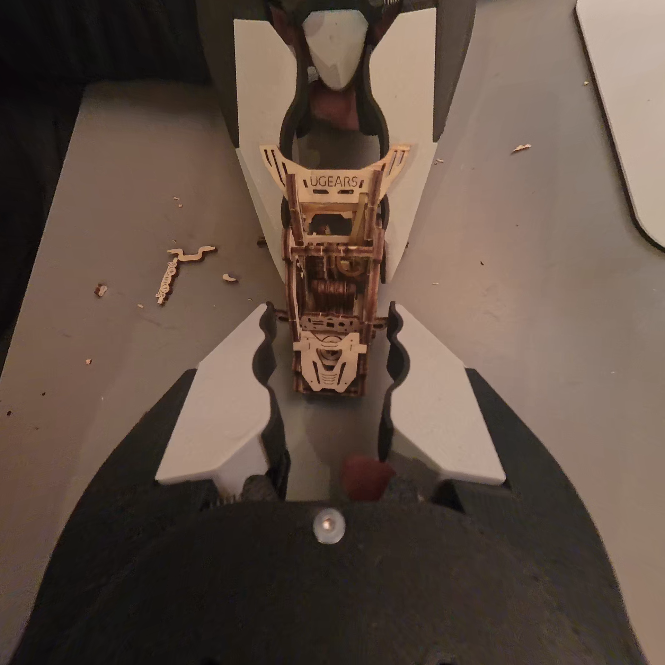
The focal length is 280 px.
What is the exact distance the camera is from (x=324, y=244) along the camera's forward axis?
0.128 m

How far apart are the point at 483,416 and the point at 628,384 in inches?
5.05

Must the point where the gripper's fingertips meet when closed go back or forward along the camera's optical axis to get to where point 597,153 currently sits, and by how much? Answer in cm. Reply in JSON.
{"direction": "forward", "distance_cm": 2.3}

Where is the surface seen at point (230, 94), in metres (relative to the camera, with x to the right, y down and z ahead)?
(-0.042, -0.097, 0.114)

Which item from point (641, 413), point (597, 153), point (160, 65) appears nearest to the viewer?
point (641, 413)

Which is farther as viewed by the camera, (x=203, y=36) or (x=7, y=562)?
(x=7, y=562)

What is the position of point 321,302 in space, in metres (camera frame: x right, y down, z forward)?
(-0.005, -0.015, 0.137)

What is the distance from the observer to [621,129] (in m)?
0.174

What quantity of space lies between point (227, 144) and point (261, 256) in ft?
0.326

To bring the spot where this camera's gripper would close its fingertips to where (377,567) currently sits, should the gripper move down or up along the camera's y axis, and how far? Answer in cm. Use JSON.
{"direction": "down", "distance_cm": 5.2}

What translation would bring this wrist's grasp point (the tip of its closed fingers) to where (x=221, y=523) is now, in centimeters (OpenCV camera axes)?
(-2.0, 4.9, -10.3)

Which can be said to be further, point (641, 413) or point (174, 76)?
point (174, 76)

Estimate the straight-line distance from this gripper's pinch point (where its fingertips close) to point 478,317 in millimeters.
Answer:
82

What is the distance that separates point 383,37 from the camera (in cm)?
10.3

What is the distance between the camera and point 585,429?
13.9 cm

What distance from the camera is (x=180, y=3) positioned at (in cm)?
18.1

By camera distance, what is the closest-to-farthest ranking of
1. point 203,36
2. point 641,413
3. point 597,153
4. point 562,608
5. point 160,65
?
point 562,608
point 203,36
point 641,413
point 597,153
point 160,65

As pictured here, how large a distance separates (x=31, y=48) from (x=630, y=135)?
431mm

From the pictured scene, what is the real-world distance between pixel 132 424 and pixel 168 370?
3.6 cm

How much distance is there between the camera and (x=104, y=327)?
0.593 feet

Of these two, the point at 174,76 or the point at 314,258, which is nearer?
the point at 314,258

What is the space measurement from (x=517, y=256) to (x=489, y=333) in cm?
5.1

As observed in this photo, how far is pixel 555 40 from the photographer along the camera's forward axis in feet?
0.658

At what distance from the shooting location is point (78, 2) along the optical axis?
0.616 ft

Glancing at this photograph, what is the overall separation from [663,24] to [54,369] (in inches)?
18.25

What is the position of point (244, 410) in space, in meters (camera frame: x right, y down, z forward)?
(-0.024, 0.021, 0.076)

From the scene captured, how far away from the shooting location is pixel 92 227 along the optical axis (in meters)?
0.202
